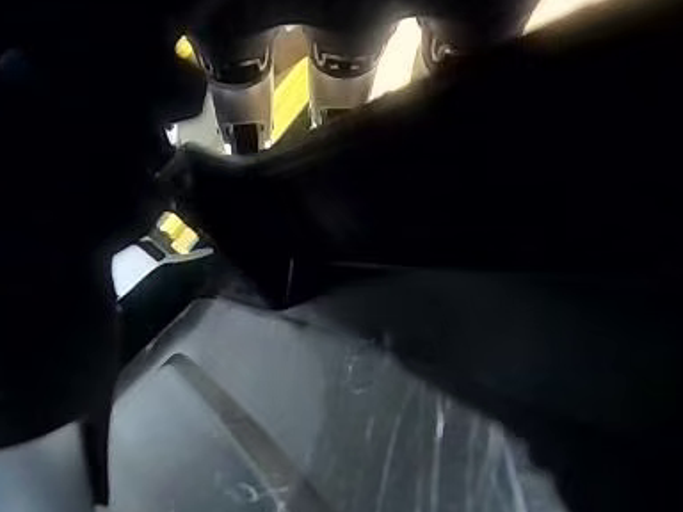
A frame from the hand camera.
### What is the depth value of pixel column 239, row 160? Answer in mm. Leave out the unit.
103

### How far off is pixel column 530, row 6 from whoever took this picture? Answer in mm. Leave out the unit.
64

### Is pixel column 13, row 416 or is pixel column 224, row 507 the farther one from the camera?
pixel column 224, row 507

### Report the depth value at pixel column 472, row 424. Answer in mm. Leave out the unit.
94

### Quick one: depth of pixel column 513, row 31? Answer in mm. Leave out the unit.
67

